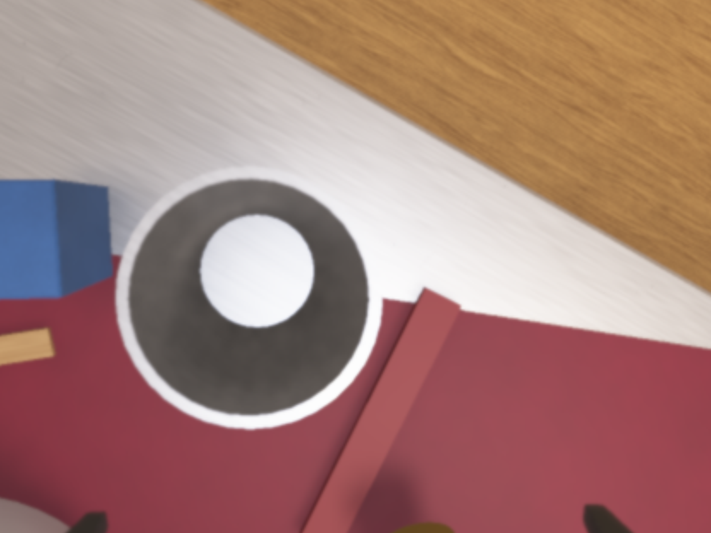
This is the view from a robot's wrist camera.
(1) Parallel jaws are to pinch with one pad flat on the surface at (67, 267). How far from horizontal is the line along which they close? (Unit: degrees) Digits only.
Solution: 1
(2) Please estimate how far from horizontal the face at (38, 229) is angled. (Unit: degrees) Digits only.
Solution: 0
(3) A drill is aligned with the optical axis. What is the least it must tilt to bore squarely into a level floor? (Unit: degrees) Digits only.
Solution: 8
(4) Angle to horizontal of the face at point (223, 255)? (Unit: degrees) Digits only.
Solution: 0
